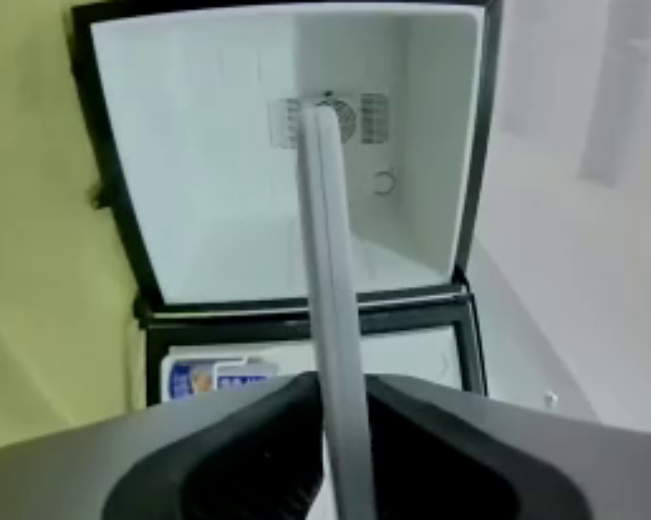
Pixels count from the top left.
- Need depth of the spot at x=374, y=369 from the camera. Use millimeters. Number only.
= 496
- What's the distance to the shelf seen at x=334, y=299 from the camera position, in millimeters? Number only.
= 95
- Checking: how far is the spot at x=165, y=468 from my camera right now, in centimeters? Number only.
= 7
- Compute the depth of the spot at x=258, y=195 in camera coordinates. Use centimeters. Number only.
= 66
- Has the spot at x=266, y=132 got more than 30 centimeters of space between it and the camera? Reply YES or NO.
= YES
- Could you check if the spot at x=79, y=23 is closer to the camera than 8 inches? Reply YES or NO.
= NO
